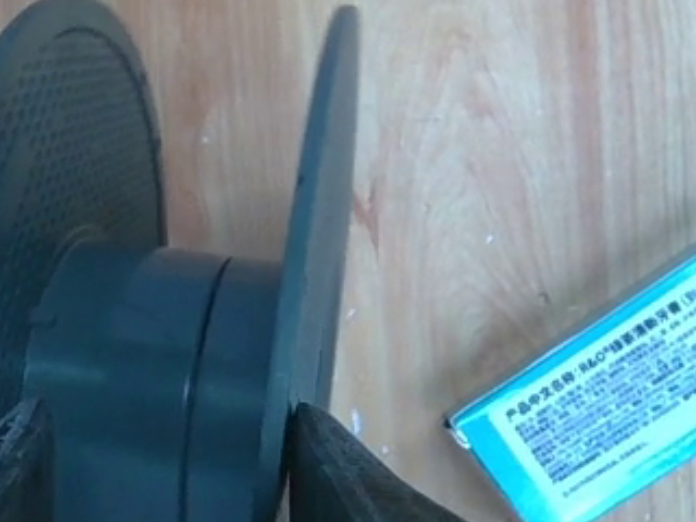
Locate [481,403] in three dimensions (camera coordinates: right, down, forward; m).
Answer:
(0.039, 0.043, 0.294)

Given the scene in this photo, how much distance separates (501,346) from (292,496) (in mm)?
204

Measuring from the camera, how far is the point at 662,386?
0.963 ft

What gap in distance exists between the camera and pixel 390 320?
13.28 inches

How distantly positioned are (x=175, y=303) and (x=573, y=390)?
0.482 ft

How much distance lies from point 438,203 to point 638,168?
67mm

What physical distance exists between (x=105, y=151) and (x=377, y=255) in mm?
139

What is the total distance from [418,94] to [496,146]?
0.033 metres

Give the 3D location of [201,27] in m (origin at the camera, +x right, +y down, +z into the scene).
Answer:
(-0.055, -0.086, 0.349)

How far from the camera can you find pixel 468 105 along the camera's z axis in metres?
0.344

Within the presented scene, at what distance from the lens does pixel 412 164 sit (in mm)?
343

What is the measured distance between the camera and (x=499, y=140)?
13.50 inches

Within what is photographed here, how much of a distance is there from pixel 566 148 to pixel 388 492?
25.3 cm

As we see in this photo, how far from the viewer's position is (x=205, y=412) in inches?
7.16

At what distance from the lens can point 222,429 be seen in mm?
181

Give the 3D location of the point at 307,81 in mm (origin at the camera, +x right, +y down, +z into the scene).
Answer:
(-16, -64, 346)

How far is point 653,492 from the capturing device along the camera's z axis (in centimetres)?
33.0

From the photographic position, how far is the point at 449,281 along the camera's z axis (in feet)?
1.110
